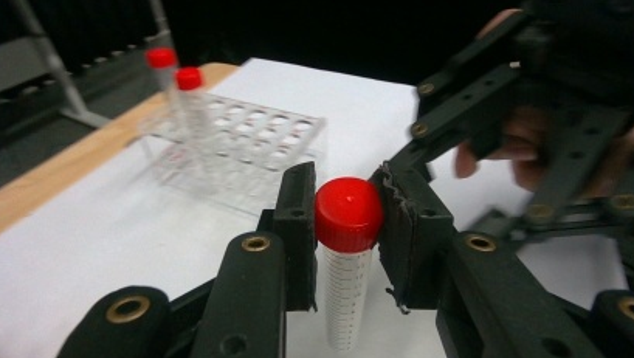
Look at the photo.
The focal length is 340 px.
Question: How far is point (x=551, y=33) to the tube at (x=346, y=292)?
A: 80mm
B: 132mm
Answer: B: 132mm

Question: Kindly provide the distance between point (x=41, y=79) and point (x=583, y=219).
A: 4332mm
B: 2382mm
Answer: B: 2382mm

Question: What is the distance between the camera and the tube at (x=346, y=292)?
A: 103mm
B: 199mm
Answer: A: 103mm

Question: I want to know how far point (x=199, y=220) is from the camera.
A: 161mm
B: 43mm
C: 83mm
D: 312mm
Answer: D: 312mm

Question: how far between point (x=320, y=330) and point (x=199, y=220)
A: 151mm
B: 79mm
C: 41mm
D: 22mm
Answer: A: 151mm

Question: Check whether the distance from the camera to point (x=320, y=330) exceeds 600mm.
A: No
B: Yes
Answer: A: No

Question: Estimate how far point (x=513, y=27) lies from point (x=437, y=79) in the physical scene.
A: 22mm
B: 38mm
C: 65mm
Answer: B: 38mm

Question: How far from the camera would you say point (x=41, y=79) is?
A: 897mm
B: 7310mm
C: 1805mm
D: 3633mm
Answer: C: 1805mm

